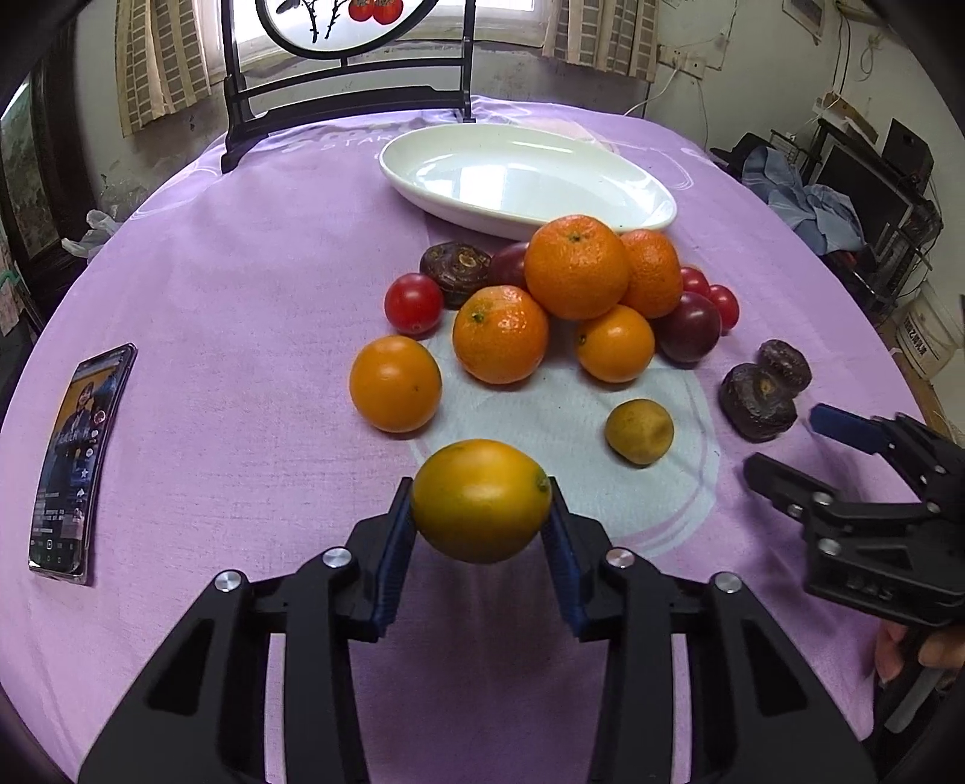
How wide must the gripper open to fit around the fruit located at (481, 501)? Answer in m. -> I'd put it at 0.037 metres.
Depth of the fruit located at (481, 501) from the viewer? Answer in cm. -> The camera is 9.2 centimetres from the fruit located at (481, 501).
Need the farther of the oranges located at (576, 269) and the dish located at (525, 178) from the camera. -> Looks like the dish.
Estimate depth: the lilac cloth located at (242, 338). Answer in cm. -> The lilac cloth located at (242, 338) sits about 17.7 centimetres away.
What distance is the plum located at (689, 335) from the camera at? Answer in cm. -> 16.6 centimetres or so.
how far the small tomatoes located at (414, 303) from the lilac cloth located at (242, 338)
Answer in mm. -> Estimated: 103 millimetres.
